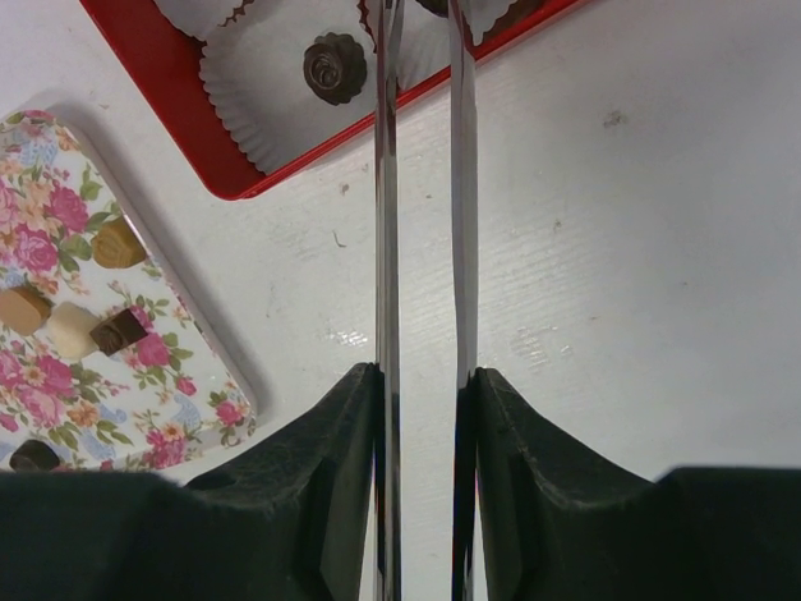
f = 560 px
In the frame, are the jaws right or left of the flower-patterned tray seen at (133,409)?
Right
to line up with the round dark chocolate seen at (35,457), should the gripper go left or right?
Left
